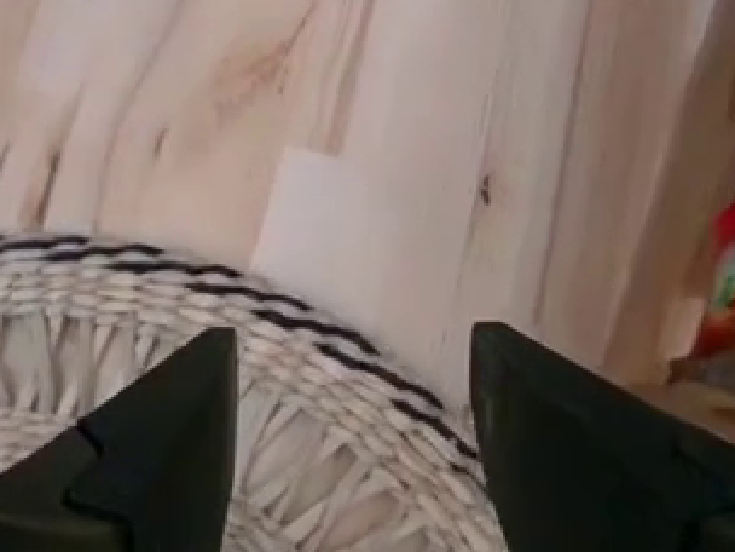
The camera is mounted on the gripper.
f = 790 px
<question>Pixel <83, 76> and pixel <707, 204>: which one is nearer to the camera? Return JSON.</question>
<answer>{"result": "pixel <707, 204>"}</answer>
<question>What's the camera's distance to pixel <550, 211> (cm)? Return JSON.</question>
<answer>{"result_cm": 26.9}</answer>
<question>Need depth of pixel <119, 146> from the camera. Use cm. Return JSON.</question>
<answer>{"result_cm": 27.1}</answer>
